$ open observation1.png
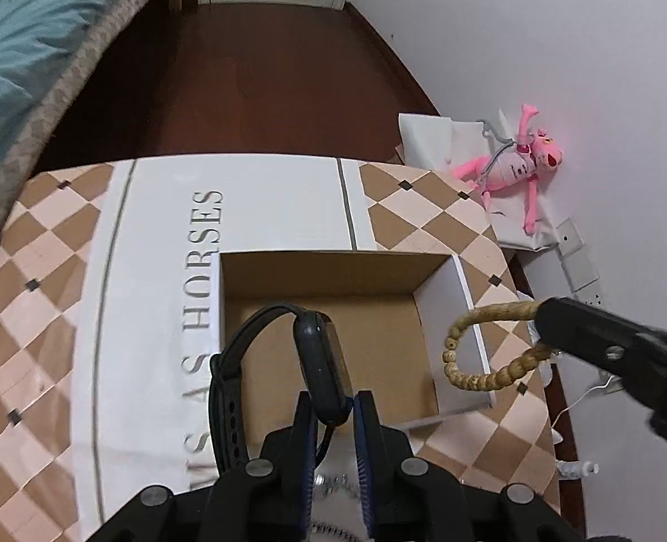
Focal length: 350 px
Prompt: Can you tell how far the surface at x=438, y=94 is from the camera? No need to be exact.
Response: 117 centimeters.

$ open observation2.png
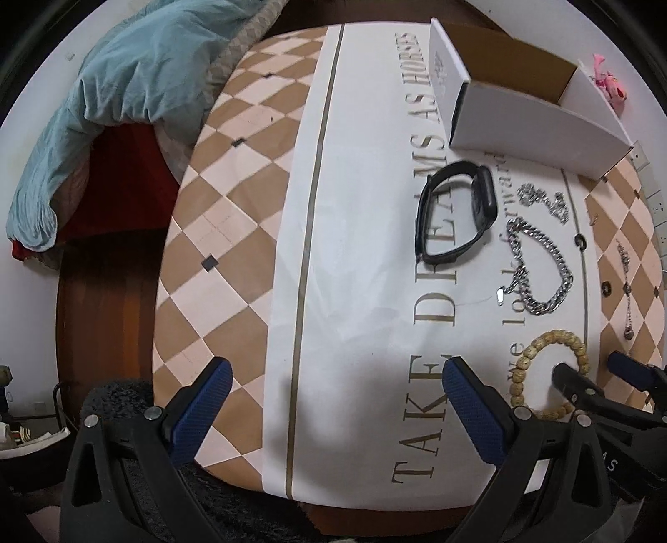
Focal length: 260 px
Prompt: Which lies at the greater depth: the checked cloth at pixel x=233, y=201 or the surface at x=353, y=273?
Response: The checked cloth at pixel x=233, y=201.

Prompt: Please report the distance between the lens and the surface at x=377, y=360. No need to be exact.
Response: 15 centimeters.

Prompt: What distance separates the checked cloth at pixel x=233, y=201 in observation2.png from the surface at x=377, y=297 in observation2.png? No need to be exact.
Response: 14 centimeters.

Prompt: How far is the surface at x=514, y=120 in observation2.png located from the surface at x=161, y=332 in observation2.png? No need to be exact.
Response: 33 centimeters.

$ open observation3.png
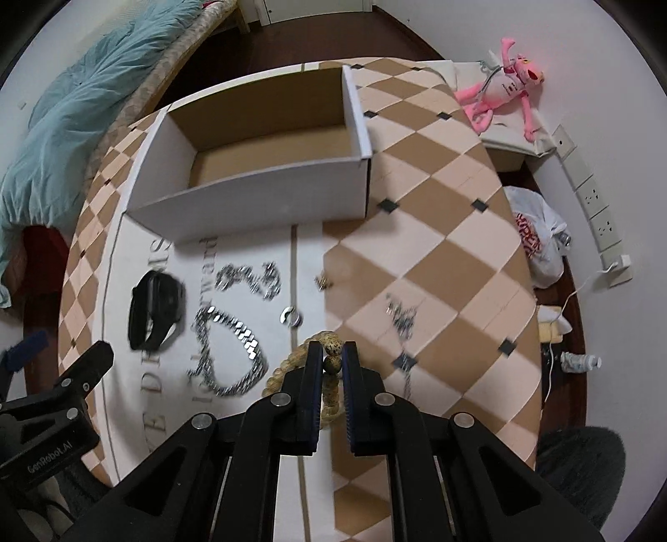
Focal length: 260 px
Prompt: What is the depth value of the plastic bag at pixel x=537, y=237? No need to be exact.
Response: 44 centimeters.

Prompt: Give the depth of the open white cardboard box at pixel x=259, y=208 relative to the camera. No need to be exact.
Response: 17 centimeters.

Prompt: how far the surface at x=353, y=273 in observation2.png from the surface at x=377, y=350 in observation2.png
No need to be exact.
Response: 5 centimeters.

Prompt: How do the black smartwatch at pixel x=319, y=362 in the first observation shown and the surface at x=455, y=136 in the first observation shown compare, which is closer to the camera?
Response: The black smartwatch at pixel x=319, y=362 in the first observation shown.

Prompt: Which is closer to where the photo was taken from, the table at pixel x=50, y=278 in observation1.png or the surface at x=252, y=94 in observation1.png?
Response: The table at pixel x=50, y=278 in observation1.png.

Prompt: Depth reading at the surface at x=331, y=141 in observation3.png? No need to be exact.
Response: 22 centimeters.

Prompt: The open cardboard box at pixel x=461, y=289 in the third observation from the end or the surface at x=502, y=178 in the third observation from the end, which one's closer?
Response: The open cardboard box at pixel x=461, y=289 in the third observation from the end.

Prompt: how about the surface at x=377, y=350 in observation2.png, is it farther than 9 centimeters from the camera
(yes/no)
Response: Yes.

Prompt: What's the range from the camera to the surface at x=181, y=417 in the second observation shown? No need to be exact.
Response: 6 centimeters.

